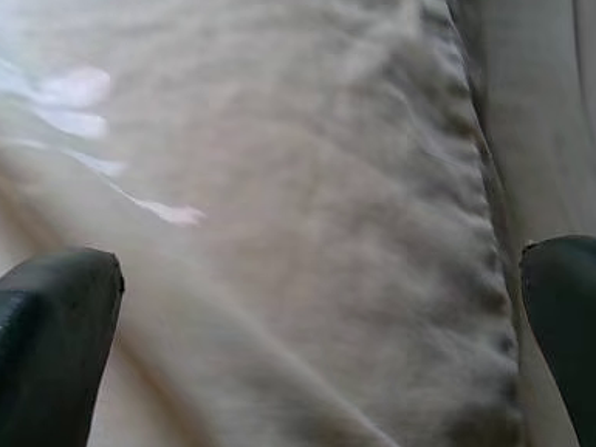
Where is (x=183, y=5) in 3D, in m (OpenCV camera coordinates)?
(-0.033, -0.063, 0.183)

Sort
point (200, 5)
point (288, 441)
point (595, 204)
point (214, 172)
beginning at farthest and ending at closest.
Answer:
point (595, 204), point (200, 5), point (214, 172), point (288, 441)

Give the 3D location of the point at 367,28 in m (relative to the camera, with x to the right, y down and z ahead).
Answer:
(0.020, -0.057, 0.185)

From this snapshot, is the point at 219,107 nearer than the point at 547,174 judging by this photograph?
Yes

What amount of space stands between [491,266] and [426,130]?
4.2 cm

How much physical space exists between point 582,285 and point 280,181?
8.2 centimetres

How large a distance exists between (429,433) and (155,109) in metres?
0.104

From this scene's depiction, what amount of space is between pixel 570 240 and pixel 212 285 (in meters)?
0.071

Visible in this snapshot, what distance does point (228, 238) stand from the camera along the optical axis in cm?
14.0

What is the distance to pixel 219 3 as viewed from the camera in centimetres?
18.4

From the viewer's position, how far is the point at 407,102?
176 millimetres

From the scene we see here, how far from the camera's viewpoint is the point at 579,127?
305 millimetres

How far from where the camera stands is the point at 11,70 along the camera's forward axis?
0.550 ft

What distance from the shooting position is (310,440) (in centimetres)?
11.5

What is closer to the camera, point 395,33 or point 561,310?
point 561,310

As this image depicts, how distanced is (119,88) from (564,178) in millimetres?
214

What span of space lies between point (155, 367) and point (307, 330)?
32mm

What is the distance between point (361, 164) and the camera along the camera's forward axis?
160 mm

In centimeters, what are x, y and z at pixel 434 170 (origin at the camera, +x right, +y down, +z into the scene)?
(3.7, -1.4, 17.0)

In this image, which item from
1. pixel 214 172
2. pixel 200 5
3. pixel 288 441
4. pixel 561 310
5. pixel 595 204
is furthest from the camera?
pixel 595 204

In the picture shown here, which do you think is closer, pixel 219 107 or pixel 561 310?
pixel 561 310

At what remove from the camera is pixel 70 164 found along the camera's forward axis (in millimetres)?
149

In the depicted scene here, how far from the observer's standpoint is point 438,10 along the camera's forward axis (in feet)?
0.669
